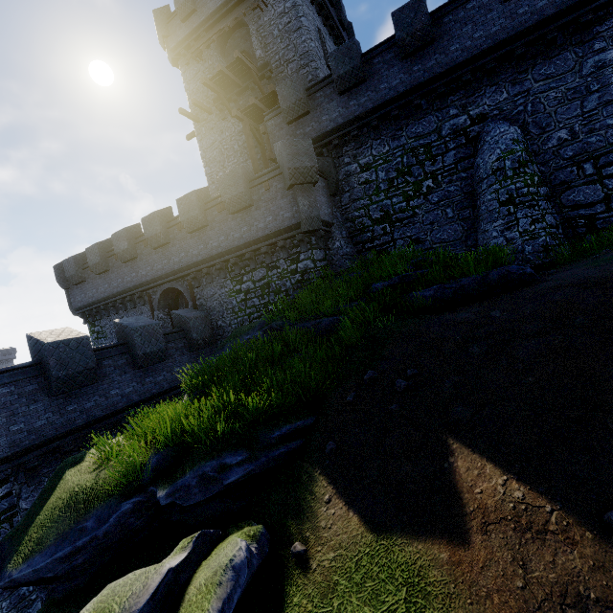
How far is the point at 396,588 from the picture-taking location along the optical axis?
3.80 metres

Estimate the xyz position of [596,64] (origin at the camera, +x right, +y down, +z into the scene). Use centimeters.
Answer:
(1059, -884, 1120)

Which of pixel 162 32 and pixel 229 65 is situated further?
pixel 162 32

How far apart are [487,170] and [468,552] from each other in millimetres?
13066

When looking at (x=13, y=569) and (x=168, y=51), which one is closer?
(x=13, y=569)

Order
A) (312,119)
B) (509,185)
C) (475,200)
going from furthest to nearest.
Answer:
(312,119)
(475,200)
(509,185)

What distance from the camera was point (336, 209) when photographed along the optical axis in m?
16.0

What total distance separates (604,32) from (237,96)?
18.2 meters

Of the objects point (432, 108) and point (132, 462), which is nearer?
point (132, 462)

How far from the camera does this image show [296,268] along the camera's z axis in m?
14.5

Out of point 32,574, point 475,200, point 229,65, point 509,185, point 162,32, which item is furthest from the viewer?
point 162,32

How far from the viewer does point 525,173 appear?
11445mm

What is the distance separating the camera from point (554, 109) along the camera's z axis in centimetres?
1187

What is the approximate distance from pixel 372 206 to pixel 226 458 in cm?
1320

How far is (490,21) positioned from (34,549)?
68.4 feet

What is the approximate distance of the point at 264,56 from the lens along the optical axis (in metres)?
19.0

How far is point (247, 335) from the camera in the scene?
1238cm

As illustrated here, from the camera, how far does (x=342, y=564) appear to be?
14.1 feet

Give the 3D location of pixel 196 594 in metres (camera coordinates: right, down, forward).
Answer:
(-1.28, 3.35, 3.57)

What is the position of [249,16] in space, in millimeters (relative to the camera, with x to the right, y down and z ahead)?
(-3556, -18079, 19125)

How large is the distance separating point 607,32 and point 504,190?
248 inches

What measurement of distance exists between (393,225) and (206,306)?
10941 millimetres

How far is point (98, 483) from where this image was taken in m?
6.34
